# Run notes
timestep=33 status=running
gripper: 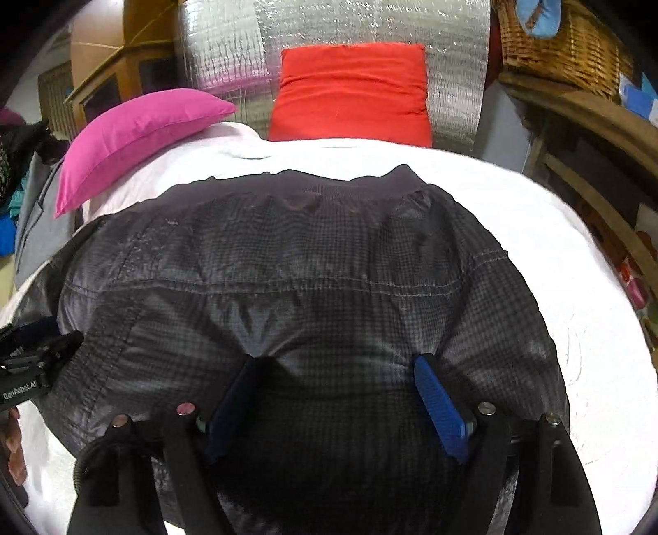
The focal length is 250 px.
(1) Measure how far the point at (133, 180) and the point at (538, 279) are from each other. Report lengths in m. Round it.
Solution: 0.67m
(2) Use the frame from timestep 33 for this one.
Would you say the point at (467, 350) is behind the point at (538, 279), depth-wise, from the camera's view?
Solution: no
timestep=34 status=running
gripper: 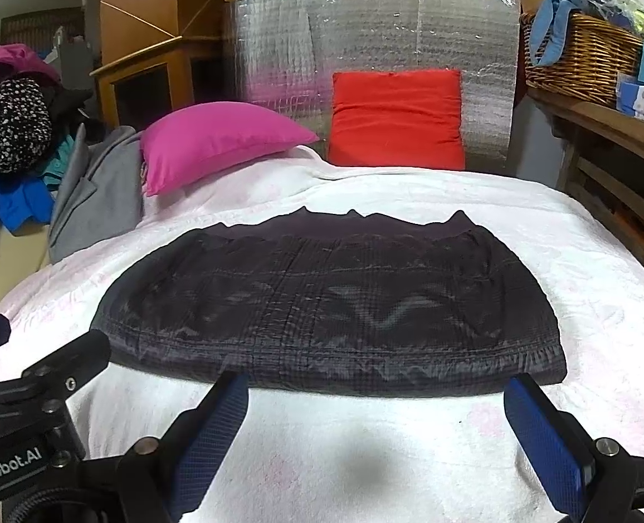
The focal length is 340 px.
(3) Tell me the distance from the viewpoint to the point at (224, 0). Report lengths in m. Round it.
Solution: 0.99m
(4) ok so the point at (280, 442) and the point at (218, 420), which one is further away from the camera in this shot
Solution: the point at (280, 442)
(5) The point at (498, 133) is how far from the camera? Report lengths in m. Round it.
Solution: 0.97m
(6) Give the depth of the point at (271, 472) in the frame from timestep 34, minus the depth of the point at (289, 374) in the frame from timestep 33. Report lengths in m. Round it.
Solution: 0.14m
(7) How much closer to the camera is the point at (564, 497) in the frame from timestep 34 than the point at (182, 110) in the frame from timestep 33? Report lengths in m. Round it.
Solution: 0.25m
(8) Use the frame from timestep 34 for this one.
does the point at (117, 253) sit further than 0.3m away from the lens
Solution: yes
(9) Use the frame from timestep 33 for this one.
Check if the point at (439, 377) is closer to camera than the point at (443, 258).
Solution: yes
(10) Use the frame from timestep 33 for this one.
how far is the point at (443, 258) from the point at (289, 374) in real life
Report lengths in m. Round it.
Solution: 0.11m
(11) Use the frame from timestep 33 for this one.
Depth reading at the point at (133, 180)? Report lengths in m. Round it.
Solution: 0.36m
